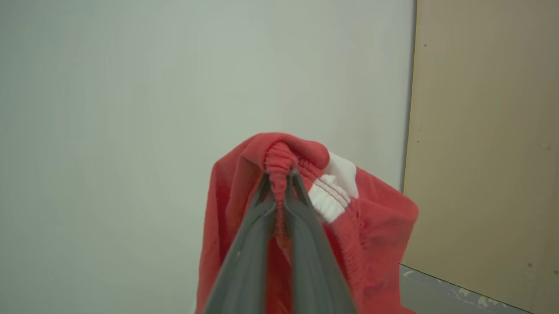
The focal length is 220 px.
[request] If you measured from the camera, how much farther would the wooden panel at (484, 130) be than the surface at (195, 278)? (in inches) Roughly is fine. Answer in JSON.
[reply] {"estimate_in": 7}
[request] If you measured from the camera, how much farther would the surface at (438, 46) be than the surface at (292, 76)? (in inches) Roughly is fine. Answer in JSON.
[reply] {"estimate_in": 7}
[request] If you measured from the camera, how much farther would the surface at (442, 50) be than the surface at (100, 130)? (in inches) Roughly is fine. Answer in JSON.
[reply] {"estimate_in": 14}
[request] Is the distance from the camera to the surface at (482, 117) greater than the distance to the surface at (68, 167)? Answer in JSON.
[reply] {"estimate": true}
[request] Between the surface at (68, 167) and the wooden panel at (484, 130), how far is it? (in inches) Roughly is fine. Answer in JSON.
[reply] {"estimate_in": 40}
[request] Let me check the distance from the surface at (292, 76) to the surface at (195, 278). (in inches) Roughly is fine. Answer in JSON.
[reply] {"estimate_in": 21}
